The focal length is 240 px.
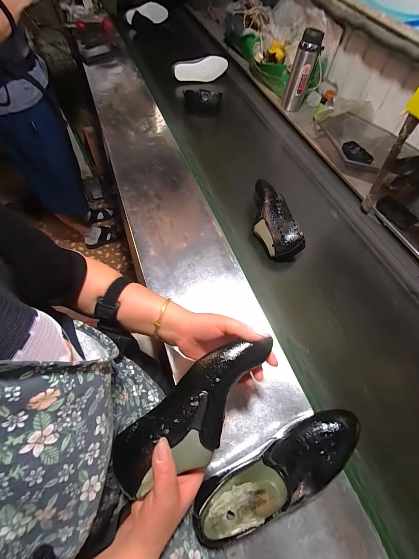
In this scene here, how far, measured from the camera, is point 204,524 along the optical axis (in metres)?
0.30

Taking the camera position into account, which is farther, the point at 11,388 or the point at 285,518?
the point at 285,518

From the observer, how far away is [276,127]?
958 mm

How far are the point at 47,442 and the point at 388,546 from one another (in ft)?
1.66

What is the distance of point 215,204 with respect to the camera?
0.71 metres

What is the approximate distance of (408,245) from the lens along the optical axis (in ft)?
2.20

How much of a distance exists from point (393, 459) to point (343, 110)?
1.01 m

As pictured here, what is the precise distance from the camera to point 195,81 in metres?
1.10

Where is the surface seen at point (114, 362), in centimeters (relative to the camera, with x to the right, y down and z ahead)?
(-15.1, 13.3, 38.3)

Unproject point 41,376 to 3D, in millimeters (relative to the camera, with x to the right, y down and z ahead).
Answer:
(-123, 71, 175)

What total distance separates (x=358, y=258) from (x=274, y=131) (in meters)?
0.62

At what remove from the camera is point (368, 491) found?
1.312 ft

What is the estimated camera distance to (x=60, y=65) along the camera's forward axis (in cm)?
143.3

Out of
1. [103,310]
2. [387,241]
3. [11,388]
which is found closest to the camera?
[11,388]

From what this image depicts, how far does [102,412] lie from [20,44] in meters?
1.11

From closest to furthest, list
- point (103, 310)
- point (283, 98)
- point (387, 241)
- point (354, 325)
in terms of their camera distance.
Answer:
point (103, 310) → point (354, 325) → point (387, 241) → point (283, 98)

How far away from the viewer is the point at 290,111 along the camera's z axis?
99.6 cm

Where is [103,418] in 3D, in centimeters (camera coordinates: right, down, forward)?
(-10.2, 13.4, 23.1)

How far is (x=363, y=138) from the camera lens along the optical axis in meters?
0.90

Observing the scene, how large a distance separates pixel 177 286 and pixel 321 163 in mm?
724

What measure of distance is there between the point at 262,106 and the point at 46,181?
3.326ft

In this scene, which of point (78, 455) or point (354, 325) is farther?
point (354, 325)

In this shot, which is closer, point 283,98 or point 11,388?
point 11,388
